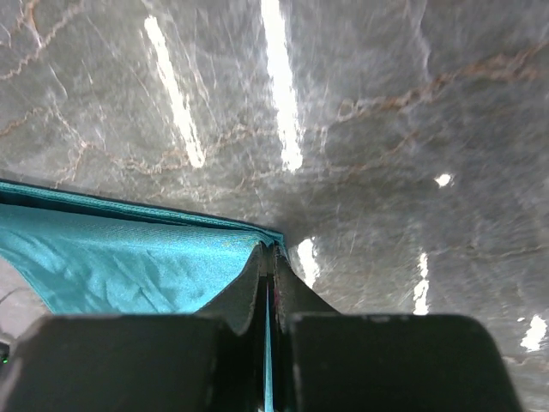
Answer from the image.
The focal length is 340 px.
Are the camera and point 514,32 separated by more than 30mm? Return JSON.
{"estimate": true}

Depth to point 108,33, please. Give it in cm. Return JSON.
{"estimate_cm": 11.5}

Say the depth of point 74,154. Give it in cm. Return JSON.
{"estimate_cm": 16.4}

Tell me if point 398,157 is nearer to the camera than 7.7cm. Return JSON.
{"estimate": false}

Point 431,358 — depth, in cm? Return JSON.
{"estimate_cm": 3.1}

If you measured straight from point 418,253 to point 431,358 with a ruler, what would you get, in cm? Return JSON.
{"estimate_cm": 10.5}

